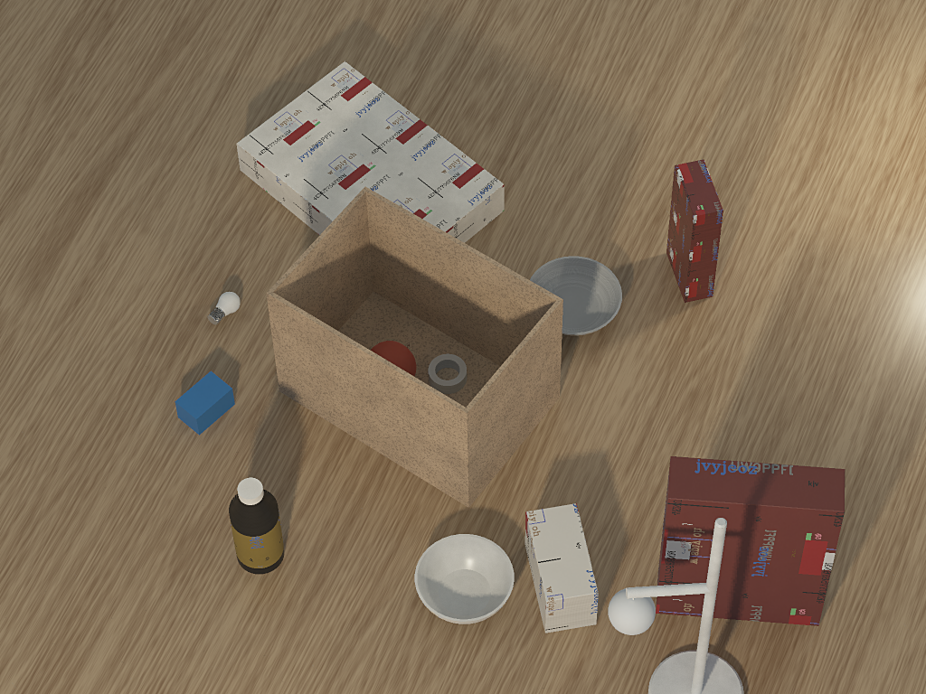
The scene depth at the block at column 204, row 402 is 3.18 m.
The actual distance between the spot at pixel column 864, row 211 and the box at column 694, row 230 is close to 0.33 m.
The block at column 204, row 402 lies at a distance from the bottle at column 256, row 528 of about 0.25 m.
The Euclidean distance from the spot at pixel column 379, row 259 to the spot at pixel column 437, row 150 measures 0.21 m.
From the viewpoint of this photo, the bottle at column 256, row 528 is 2.99 m away.
The distance between the lens and the box at column 694, row 230 is 3.17 m.
The direct distance between the spot at pixel column 718, row 595 and the spot at pixel column 544, row 523 works out to 0.22 m.
In the real scene, the spot at pixel column 466, row 182 and the spot at pixel column 465, row 380 are separated by 0.29 m, point to point.
